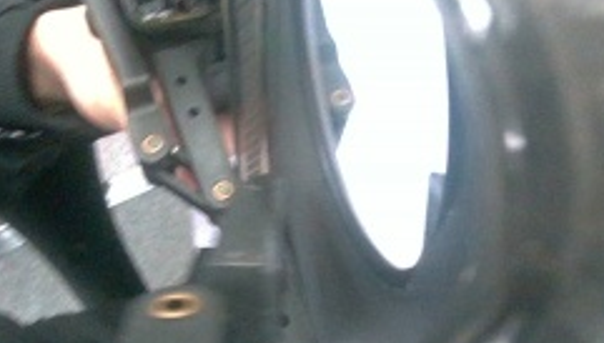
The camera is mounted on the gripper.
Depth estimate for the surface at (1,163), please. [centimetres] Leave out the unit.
26.7

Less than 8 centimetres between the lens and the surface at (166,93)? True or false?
false

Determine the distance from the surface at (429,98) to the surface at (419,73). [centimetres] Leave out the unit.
2.4

